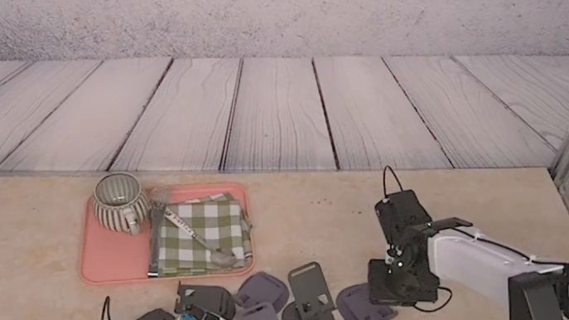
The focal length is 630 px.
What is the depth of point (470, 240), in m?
0.724
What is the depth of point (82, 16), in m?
1.023
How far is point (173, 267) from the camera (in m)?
1.068
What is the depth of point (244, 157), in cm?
125.4
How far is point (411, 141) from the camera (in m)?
1.220
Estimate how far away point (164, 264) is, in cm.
107.1
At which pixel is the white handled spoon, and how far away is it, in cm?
(226, 258), 107.8 cm
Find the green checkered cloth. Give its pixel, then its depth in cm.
(220, 221), 114.4 cm
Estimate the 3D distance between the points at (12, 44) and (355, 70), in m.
0.592
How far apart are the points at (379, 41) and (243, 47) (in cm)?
23.1
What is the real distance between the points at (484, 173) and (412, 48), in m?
0.338
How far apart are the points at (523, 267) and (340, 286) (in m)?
0.461
